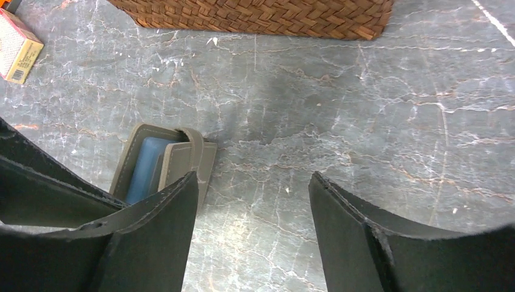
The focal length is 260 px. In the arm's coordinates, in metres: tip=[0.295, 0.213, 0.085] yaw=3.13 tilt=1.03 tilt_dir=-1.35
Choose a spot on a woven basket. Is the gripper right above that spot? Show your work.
Woven basket: pixel (347, 19)
Spot straight below the gripper: (286, 175)
Offset right in the picture: about 0.054 m
Offset up in the picture: about 0.110 m
Picture right, in the arm's axes = (cos(yaw), sin(yaw)) = (cos(3.13), sin(3.13)) = (-1.000, 0.012)
Picture up, in the arm's axes = (-sin(yaw), cos(yaw)) = (-0.012, -1.000)
Move = offset right * picture right + offset up * picture up = 0.054 * (-1.000, 0.012) + 0.110 * (-0.012, -1.000) = (-0.055, -0.109) m
New position = tip + move = (0.295, 0.213) + (-0.055, -0.109) = (0.240, 0.104) m
Distance to move = sqrt((-0.055)^2 + (-0.109)^2) = 0.122 m
Lined up (within 0.02 m)? 0.122 >= 0.02, so no
